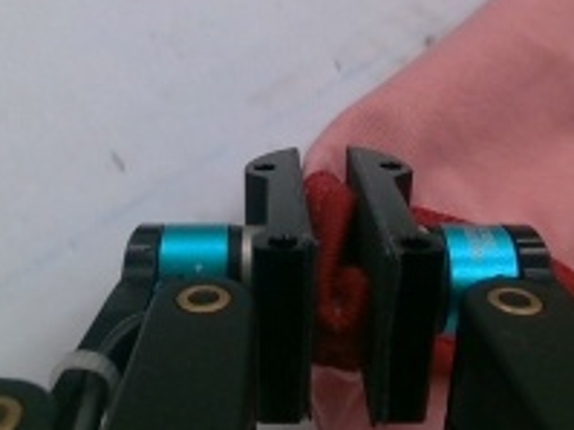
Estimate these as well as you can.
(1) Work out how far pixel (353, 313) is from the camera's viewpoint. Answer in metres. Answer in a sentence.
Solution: The camera sees pixel (353, 313) at a depth of 0.092 metres.
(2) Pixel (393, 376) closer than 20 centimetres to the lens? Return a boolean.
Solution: true
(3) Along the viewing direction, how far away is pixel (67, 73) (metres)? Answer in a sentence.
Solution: Pixel (67, 73) is at a depth of 0.159 metres.
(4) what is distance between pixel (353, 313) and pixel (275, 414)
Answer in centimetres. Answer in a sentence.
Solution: The distance of pixel (353, 313) from pixel (275, 414) is about 1.8 centimetres.
